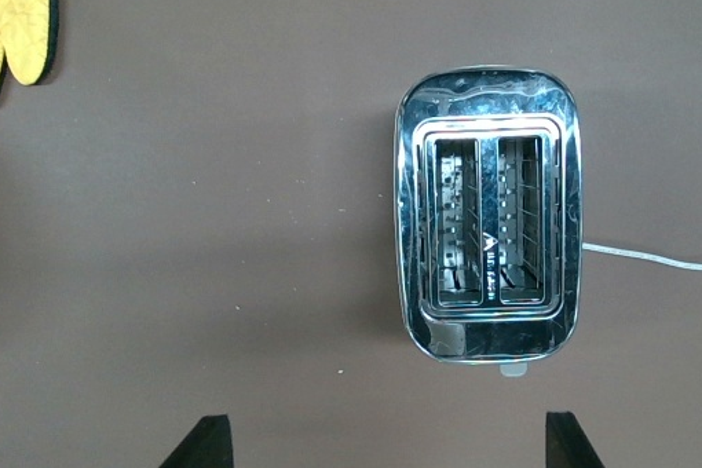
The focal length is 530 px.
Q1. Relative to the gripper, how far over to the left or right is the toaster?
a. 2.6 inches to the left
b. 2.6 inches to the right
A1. b. 2.6 inches to the right

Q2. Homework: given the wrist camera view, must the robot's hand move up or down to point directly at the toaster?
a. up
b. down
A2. a. up

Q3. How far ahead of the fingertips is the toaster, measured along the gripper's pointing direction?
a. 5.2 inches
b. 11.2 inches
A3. b. 11.2 inches

